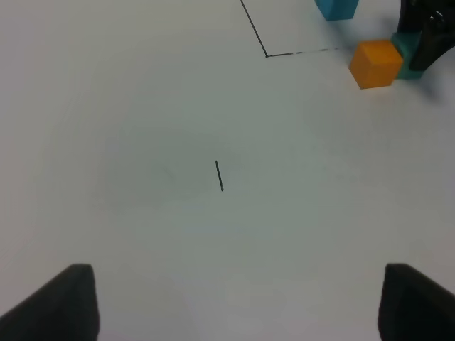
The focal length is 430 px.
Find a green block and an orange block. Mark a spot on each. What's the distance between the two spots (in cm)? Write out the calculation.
Green block: pixel (405, 42), depth ≈ 50.7 cm
Orange block: pixel (377, 63), depth ≈ 49.4 cm
Gap across the image ≈ 4.6 cm
Depth gap = 50.7 - 49.4 = 1.3 cm
Total distance = √(gap across the image² + depth gap²) = √(4.6² + 1.3²) = 4.8 cm
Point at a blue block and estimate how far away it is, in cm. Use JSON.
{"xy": [334, 10], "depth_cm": 57.9}
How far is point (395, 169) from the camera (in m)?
0.45
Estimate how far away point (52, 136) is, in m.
0.45
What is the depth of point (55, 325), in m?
0.09
